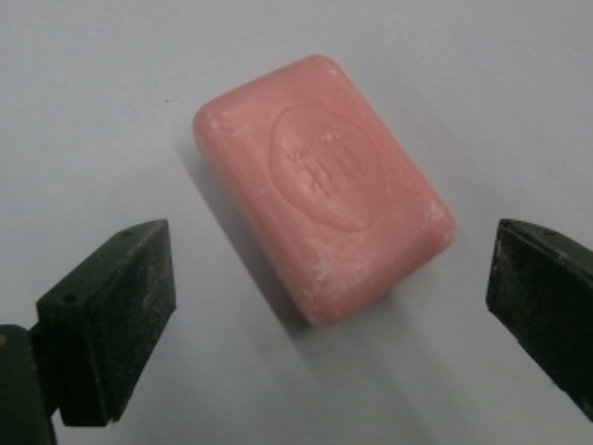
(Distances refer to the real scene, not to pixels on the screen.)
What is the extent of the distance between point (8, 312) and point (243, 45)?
12.3 centimetres

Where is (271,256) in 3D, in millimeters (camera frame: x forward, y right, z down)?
(111, -7, 9)

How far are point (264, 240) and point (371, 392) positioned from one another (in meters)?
0.059

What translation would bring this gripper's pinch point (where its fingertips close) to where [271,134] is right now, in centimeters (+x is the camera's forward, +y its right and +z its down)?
(0.3, -1.7, -3.2)

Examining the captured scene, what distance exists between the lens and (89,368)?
0.065 meters

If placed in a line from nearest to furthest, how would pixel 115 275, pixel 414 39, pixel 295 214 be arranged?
pixel 115 275 < pixel 295 214 < pixel 414 39

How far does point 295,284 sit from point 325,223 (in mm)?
18

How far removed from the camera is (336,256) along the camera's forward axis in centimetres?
10.6

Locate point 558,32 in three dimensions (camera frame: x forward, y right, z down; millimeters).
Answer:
(173, 114, -83)

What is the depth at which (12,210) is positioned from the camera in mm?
131

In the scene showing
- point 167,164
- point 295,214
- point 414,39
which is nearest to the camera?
point 295,214

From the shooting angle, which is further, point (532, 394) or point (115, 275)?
point (532, 394)

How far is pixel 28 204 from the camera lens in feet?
0.434

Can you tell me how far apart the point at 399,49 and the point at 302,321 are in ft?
0.378

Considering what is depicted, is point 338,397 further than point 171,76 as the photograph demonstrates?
No

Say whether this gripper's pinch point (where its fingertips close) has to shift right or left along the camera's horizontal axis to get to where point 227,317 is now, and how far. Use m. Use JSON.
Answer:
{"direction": "left", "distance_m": 0.032}

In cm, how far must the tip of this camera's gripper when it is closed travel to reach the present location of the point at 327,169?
2.1

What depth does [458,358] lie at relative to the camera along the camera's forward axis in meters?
0.129

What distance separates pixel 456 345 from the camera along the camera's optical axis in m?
0.130

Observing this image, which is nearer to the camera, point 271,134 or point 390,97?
point 271,134

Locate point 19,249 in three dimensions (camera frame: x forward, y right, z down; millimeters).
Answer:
(128, -88, 9)

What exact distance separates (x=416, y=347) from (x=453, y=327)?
0.048 feet

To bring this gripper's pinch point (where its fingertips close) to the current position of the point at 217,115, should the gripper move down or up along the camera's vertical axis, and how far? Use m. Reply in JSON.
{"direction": "up", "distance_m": 0.037}

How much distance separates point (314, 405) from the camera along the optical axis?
0.399 ft

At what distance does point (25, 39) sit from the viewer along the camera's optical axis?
0.151m

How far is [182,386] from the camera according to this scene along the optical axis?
120mm
